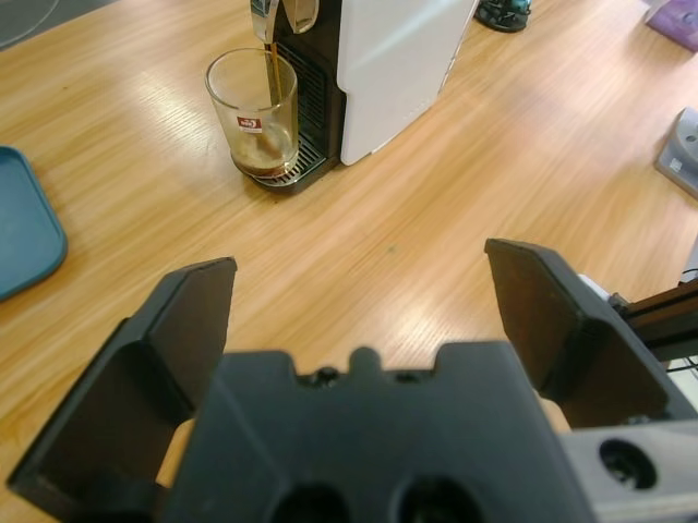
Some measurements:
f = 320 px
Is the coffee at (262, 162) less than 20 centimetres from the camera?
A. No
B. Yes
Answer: A
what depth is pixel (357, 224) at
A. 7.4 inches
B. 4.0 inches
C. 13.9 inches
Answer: C
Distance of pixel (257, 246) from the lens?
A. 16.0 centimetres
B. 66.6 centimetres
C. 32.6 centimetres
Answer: C
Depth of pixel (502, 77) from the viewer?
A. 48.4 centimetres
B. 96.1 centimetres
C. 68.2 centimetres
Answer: A
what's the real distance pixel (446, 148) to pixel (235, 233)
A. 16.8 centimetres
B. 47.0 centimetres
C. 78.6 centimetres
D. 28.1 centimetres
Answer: D
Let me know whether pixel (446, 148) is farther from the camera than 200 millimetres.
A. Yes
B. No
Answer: A
